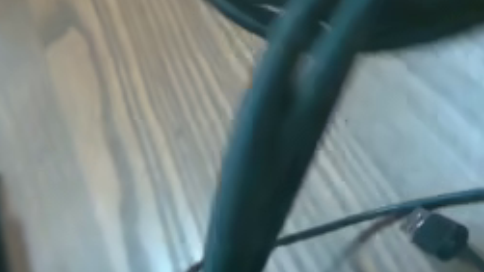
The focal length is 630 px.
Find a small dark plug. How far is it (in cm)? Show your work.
Location: (438, 232)
Edges: (406, 220), (463, 248)
Size in pixels = √((463 − 406)² + (248 − 220)²) = 64 px
Real size ≈ 2.4 cm
Depth = focal length × real size ÷ size in pixels = 630 × 2.4 ÷ 64 = 23.6 cm
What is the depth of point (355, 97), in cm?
28.9
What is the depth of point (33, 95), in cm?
49.6
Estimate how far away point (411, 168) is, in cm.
25.5
